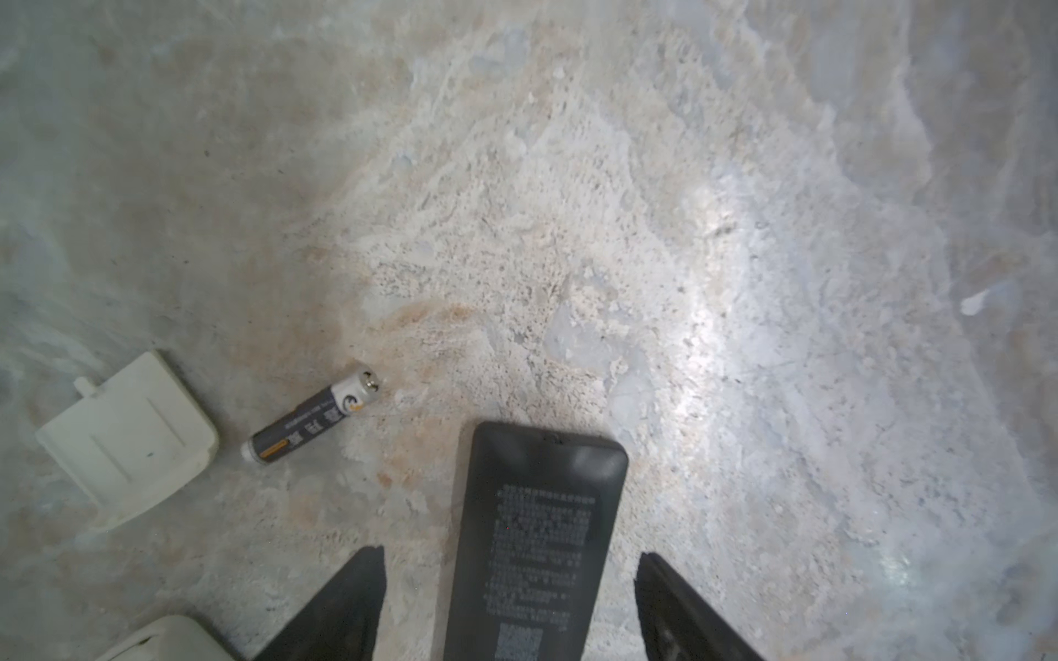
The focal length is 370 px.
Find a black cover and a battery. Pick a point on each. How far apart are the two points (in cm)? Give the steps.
Black cover: at (545, 480), depth ~ 10.3 cm
Battery: at (343, 397), depth ~ 10.1 cm
Difference in the image plane ~ 6.0 cm
Depth difference = 10.3 - 10.1 = 0.2 cm
Distance = sqrt(difference in the image plane**2 + depth difference**2) = sqrt(6.0**2 + 0.2**2) = 6.0 cm
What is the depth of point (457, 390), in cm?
11.0
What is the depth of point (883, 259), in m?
0.10
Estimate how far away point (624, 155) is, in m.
0.09
